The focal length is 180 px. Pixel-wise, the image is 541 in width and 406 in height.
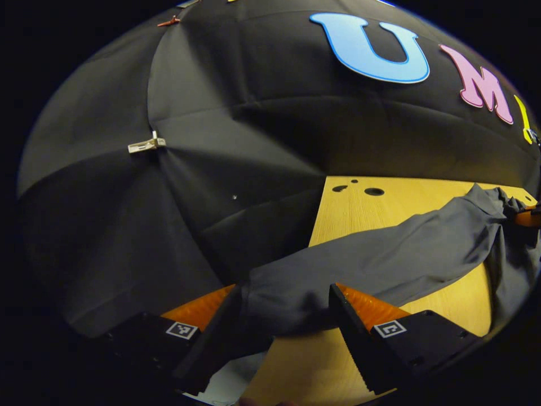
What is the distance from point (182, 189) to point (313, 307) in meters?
0.441

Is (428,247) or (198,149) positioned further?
(198,149)

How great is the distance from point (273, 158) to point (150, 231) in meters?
0.396

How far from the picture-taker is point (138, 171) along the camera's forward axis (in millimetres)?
337

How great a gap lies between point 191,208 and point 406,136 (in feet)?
2.119

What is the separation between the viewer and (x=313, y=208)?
0.612 meters

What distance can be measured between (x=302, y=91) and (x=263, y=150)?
0.731 ft

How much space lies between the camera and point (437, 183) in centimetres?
40.1

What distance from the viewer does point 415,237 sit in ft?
0.745

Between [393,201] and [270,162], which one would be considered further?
[270,162]

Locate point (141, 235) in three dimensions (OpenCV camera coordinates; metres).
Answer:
(-0.282, 0.078, 0.314)

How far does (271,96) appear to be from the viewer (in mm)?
406

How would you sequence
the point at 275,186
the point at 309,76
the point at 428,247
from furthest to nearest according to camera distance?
the point at 275,186 → the point at 309,76 → the point at 428,247

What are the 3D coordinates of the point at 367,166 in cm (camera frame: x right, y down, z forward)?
(29.8, -13.1, 49.3)

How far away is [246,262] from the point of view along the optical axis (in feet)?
1.910

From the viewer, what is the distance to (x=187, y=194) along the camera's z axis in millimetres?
458

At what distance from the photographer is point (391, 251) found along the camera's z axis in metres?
0.215
